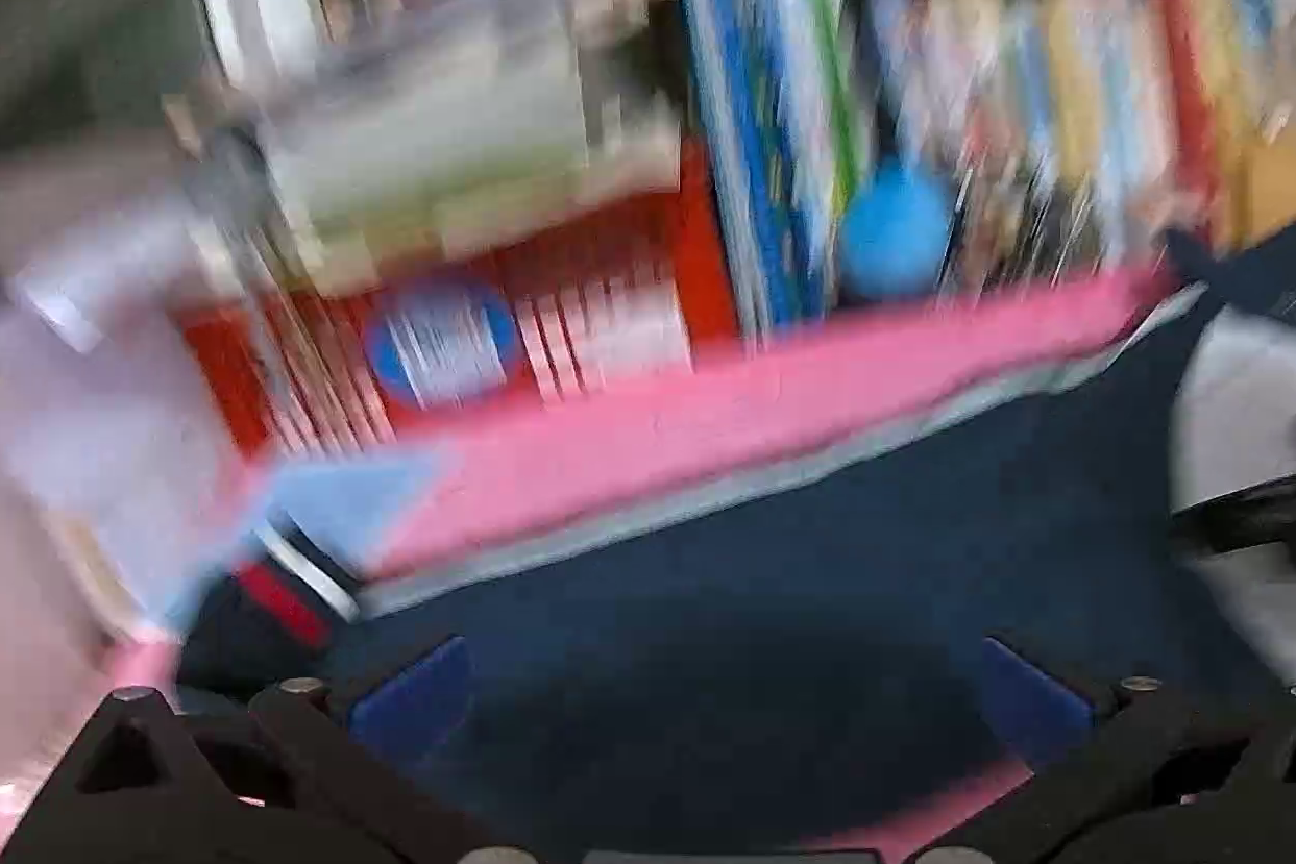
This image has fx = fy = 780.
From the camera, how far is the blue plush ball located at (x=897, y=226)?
Maybe 401 mm.
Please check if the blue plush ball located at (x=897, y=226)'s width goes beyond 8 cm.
No
